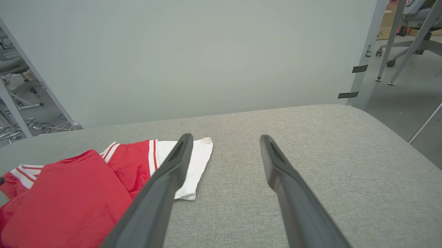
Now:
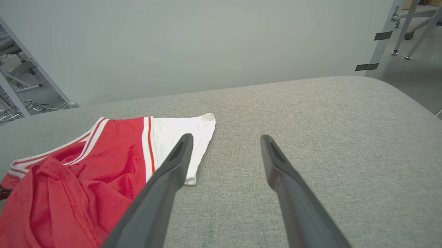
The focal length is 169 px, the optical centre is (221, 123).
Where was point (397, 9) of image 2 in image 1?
[369, 47]
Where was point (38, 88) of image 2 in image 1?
[38, 107]
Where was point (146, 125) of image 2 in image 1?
[152, 147]
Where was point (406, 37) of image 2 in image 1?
[388, 64]
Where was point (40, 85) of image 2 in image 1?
[41, 104]
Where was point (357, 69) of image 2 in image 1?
[339, 96]
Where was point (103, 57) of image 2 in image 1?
[111, 83]
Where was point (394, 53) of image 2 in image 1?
[378, 80]
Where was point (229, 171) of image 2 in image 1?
[224, 188]
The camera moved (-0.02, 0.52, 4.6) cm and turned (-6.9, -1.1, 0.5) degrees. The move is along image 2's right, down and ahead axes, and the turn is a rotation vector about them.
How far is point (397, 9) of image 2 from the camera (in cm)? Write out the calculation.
Match in image 1: (369, 47)
Lens distortion: too large to triangulate
Depth ≈ 41.1 cm
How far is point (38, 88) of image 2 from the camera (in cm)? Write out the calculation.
Match in image 1: (38, 107)
Lens distortion: too large to triangulate
Depth ≈ 171.4 cm
